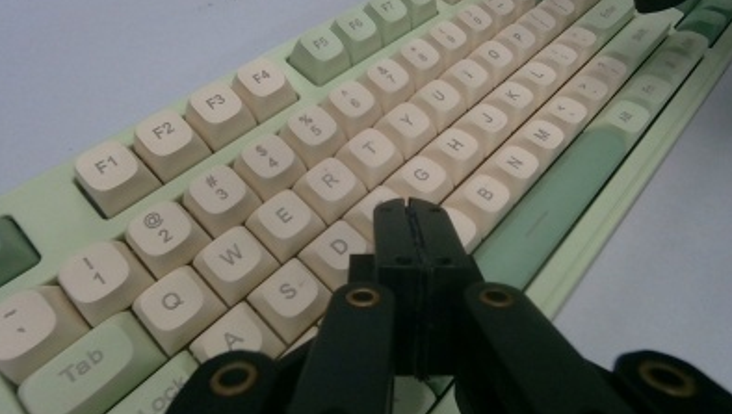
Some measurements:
Operator: distance point (x=342, y=45) and point (x=705, y=344)
Measure in millimetres. Tell me briefly.
Robot: Roughly 169 millimeters.
Operator: Which of these two is further from the camera: point (x=392, y=88), point (x=467, y=264)? Answer in a sentence.
Robot: The farther one is point (x=392, y=88).
Operator: In the actual world, point (x=610, y=244) is how far from point (x=392, y=88)? Measure in millimetres. Tell me briefly.
Robot: Approximately 105 millimeters.
Operator: Between point (x=610, y=244) and point (x=379, y=320), what's closest to the camera? Answer in a sentence.
Robot: The nearer one is point (x=379, y=320).
Operator: Which one is more in the foreground, point (x=651, y=212) or point (x=705, y=344)? Answer in a sentence.
Robot: It's point (x=705, y=344).
Operator: Let me know the depth of point (x=342, y=45). Measure in millimetres. Tell me briefly.
Robot: Estimated at 156 millimeters.
